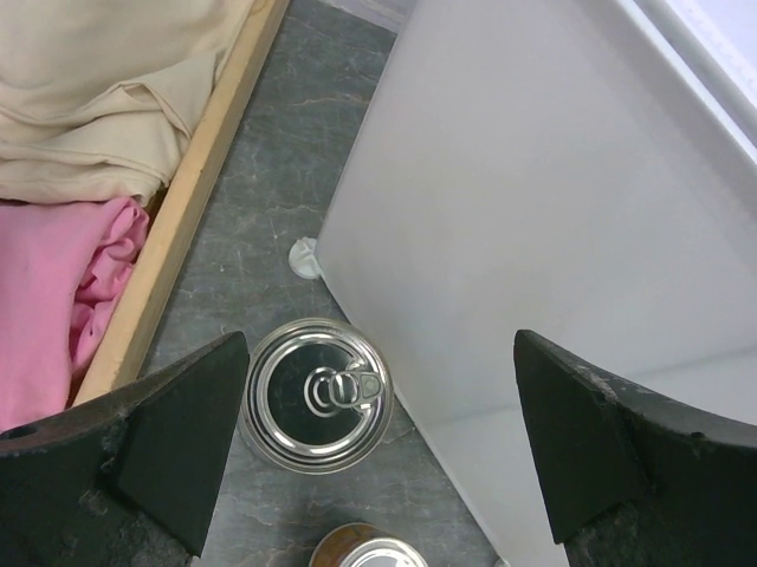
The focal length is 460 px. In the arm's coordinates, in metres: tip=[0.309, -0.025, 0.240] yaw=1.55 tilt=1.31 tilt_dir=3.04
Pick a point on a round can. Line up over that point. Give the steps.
Round can: pixel (356, 543)
Where the gripper would land: (311, 402)
Gap right in the picture ≈ 0.038 m
Gap up in the picture ≈ -0.075 m
Picture right, in the arm's axes = (cos(yaw), sin(yaw)) = (cos(1.55), sin(1.55)) = (0.021, 1.000)
Picture up, in the arm's axes = (-sin(yaw), cos(yaw)) = (-1.000, 0.021)
Move = gap right · picture right + gap up · picture up = 0.038 · (0.021, 1.000) + (-0.075) · (-1.000, 0.021) = (0.076, 0.036) m
Target = tip + move = (0.309, -0.025) + (0.076, 0.036) = (0.385, 0.011) m
Distance to move = √(0.076² + 0.036²) = 0.084 m
Lined up before moving (within 0.02 m)? 0.084 ≥ 0.02, so no
